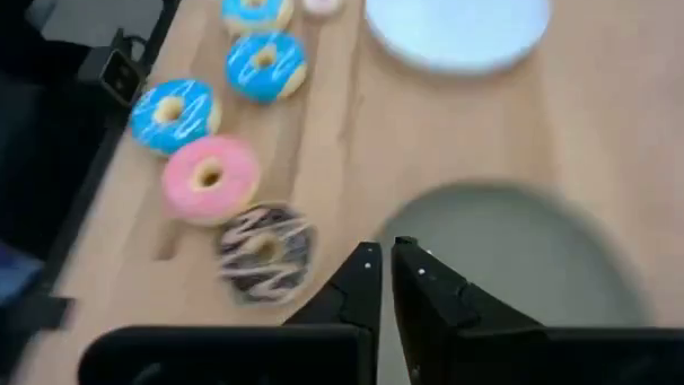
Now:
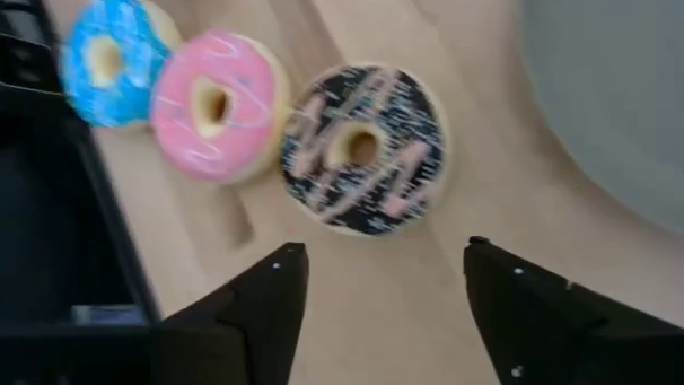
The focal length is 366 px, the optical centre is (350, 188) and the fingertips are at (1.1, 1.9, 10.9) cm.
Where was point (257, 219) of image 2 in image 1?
[182, 251]
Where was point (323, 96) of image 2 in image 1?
[266, 212]
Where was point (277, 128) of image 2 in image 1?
[232, 210]
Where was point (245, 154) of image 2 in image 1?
[206, 212]
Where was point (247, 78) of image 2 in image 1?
[236, 176]
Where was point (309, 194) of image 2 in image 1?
[224, 254]
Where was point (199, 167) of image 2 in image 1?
[175, 202]
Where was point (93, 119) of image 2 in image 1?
[134, 132]
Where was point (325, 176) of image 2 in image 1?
[238, 251]
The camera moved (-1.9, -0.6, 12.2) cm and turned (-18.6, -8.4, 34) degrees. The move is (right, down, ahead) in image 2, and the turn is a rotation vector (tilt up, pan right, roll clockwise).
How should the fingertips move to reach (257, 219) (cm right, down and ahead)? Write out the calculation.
In image 1: (182, 251)
Lens distortion: small, but the shift is too small to rely on once the turn is undone
Estimated depth ≈ 21.5 cm
Right of the camera = (x - centre x) · depth / focal length = (257 - 350) · 21.5 / 366 = -5.5 cm
Down from the camera = (y - centre y) · depth / focal length = (219 - 188) · 21.5 / 366 = 1.8 cm
From the fingertips = (right, down, depth) - fingertips = (-5.5, 1.8, 21.5) - (1.1, 1.9, 10.9) = (-6.6, -0.1, 10.6) cm
Between the fingers? no
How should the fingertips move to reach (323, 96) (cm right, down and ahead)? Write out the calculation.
In image 1: (266, 212)
Lens distortion: small, but the shift is too small to rely on once the turn is undone
Estimated depth ≈ 17.3 cm
Right of the camera = (x - centre x) · depth / focal length = (323 - 350) · 17.3 / 366 = -1.3 cm
Down from the camera = (y - centre y) · depth / focal length = (96 - 188) · 17.3 / 366 = -4.3 cm
From the fingertips = (right, down, depth) - fingertips = (-1.3, -4.3, 17.3) - (1.1, 1.9, 10.9) = (-2.4, -6.2, 6.4) cm
Between the fingers? no
